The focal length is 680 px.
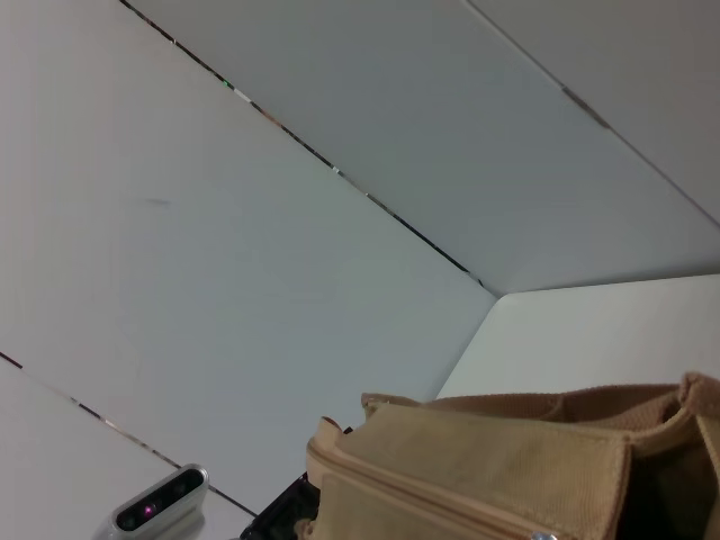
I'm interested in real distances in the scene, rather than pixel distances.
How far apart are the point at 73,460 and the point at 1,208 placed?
290mm

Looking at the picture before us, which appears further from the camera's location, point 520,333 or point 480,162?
point 520,333

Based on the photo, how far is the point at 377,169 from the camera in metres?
0.804

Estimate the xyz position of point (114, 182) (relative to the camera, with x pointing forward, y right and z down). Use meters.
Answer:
(0.795, -0.294, -0.103)

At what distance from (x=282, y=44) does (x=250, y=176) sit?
0.641 ft

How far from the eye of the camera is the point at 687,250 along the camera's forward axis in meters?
0.581

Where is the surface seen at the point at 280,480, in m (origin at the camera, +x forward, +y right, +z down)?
(0.831, -0.106, 0.254)

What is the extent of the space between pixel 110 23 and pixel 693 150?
2.142 ft

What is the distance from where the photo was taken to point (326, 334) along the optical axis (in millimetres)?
855

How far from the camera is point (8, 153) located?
2.511 ft

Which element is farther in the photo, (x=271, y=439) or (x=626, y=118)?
(x=271, y=439)

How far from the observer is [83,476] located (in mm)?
764

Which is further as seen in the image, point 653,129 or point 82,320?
point 82,320

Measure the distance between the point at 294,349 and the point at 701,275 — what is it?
1.517ft

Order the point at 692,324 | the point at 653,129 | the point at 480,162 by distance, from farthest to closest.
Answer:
the point at 480,162
the point at 692,324
the point at 653,129

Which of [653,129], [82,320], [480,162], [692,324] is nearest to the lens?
[653,129]

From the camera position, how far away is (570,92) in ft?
1.649

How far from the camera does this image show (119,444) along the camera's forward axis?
77.7cm

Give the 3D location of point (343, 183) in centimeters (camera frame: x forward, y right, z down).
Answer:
(87.3, -3.1, -11.3)

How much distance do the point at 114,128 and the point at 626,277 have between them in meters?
0.589

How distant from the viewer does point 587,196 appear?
601 millimetres

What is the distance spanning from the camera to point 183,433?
80.0cm

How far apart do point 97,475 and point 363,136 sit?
0.481m
